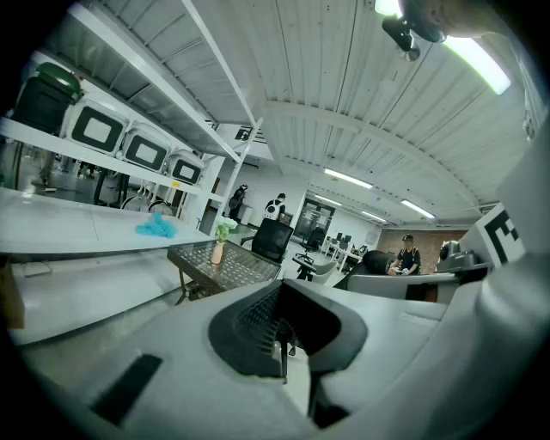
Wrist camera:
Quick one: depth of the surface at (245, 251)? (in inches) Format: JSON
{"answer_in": 45.1}
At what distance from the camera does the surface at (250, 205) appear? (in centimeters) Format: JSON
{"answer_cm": 475.2}
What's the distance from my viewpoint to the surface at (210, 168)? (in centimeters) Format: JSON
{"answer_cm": 141.0}
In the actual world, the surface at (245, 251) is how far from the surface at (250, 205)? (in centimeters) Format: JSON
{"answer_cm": 376.9}
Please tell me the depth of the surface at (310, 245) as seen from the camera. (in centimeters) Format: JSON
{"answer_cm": 415.9}
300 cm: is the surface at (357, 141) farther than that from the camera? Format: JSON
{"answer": false}
